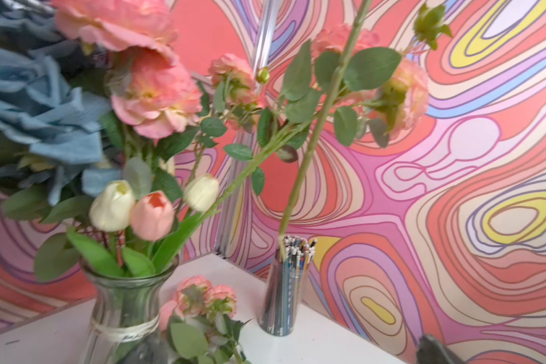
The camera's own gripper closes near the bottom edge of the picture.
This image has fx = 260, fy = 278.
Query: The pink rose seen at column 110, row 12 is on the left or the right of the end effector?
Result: left
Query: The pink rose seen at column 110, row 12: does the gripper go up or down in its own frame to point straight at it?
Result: up
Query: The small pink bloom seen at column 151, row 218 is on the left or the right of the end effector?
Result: left
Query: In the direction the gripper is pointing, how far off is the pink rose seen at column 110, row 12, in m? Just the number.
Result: 0.123
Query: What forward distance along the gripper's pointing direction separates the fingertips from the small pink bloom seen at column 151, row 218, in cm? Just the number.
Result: 12.3
